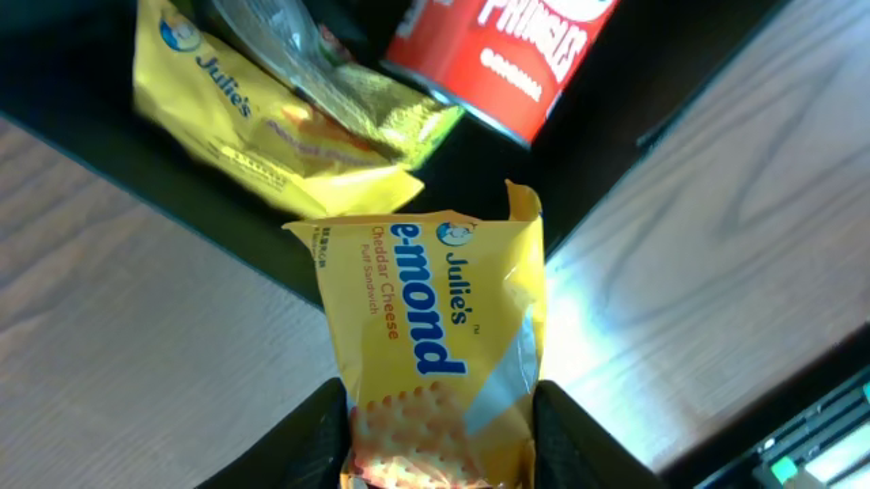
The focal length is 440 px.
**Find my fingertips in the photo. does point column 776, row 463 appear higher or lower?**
Lower.

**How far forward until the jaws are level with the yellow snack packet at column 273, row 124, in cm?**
9.4 cm.

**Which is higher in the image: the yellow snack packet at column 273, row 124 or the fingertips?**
The yellow snack packet at column 273, row 124.

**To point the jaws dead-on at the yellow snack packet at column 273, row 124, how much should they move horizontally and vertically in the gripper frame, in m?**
Left 0.060 m, up 0.041 m.

